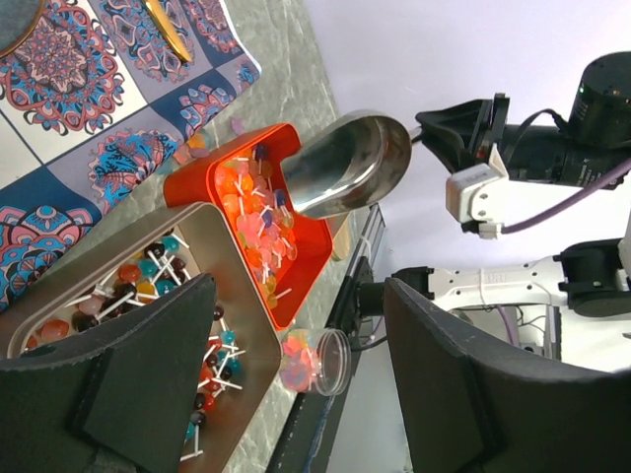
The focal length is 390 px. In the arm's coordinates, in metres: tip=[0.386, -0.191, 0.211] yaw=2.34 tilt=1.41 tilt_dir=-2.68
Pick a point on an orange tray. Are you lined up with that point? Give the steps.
Orange tray: at (189, 184)
Where the gripper would land, going straight down: (32, 315)
Error right in the picture ≈ 0.084 m
Error up in the picture ≈ 0.123 m
Picture right, in the arm's axes = (cos(yaw), sin(yaw)) = (cos(2.34), sin(2.34)) = (-0.696, 0.718)
Picture up, in the arm's axes = (-sin(yaw), cos(yaw)) = (-0.718, -0.696)
Move = error right × picture right + error up × picture up = 0.084 × (-0.696, 0.718) + 0.123 × (-0.718, -0.696) = (-0.147, -0.025) m
New position = tip + move = (0.386, -0.191) + (-0.147, -0.025) = (0.239, -0.216) m
Length of the move = √((-0.147)² + (-0.025)²) = 0.149 m
Lined up (within 0.02 m)? 0.149 ≥ 0.02, so no
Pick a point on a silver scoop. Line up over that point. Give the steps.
Silver scoop: at (345, 169)
Where the gripper would land, going straight down: (32, 315)
Error right in the picture ≈ 0.235 m
Error up in the picture ≈ 0.193 m
Picture right, in the arm's axes = (cos(yaw), sin(yaw)) = (cos(2.34), sin(2.34)) = (-0.696, 0.718)
Picture up, in the arm's axes = (-sin(yaw), cos(yaw)) = (-0.718, -0.696)
Move = error right × picture right + error up × picture up = 0.235 × (-0.696, 0.718) + 0.193 × (-0.718, -0.696) = (-0.302, 0.034) m
New position = tip + move = (0.386, -0.191) + (-0.302, 0.034) = (0.084, -0.157) m
Length of the move = √((-0.302)² + 0.034²) = 0.304 m
Lined up already (within 0.02 m)? 0.304 ≥ 0.02, so no
